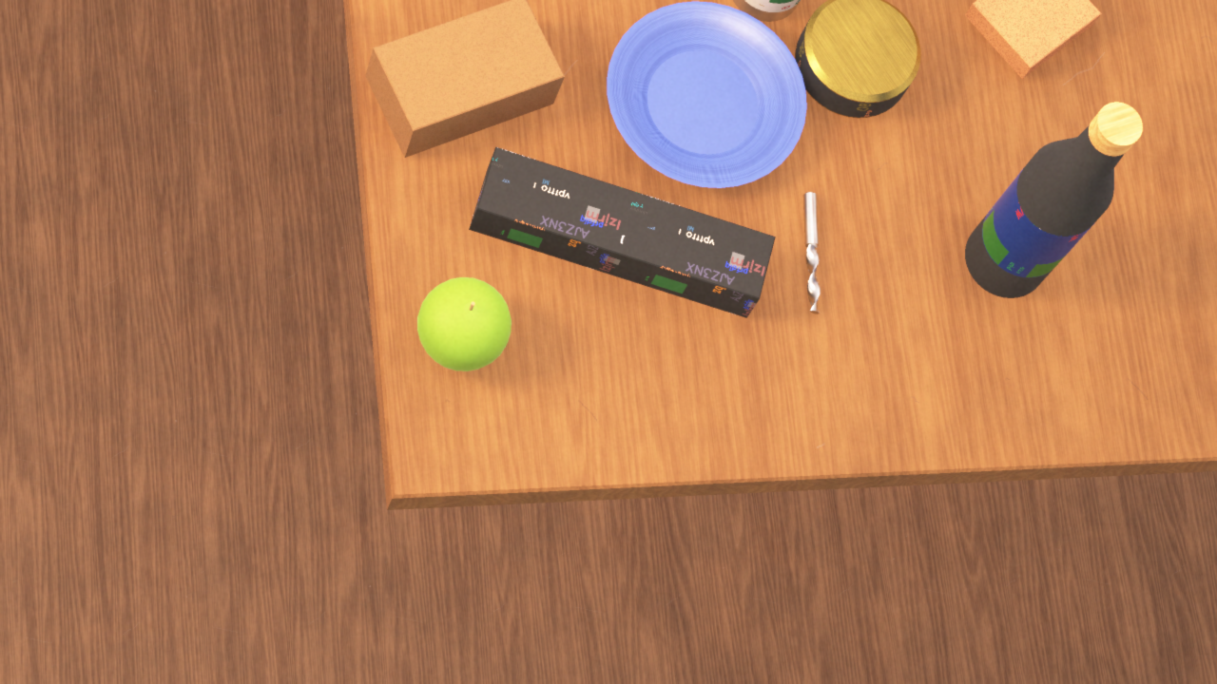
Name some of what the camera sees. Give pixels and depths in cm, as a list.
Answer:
- plate [706, 94]: 210.0 cm
- box [464, 76]: 202.1 cm

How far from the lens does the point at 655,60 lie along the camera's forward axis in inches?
82.63

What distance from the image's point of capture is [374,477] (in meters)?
2.91

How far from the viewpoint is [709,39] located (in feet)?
6.93

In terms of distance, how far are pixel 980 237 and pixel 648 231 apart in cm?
23.5

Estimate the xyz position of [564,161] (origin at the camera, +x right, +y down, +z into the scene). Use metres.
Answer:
(-0.031, -0.125, 2.066)

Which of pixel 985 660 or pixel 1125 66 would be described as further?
pixel 985 660

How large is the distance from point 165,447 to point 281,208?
0.915 ft

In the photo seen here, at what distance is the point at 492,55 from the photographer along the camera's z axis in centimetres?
203.1

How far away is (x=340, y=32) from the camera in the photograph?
10.084 feet

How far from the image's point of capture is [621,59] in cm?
208.3

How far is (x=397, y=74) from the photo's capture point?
2012 mm

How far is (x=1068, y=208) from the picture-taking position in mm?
1958

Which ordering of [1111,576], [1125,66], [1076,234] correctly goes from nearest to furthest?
[1076,234], [1125,66], [1111,576]

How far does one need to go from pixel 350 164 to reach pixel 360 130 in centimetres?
98.4

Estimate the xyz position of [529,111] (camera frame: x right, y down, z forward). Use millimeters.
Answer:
(-55, -160, 2070)

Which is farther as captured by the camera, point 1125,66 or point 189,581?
point 189,581

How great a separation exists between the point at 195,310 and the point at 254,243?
93 millimetres
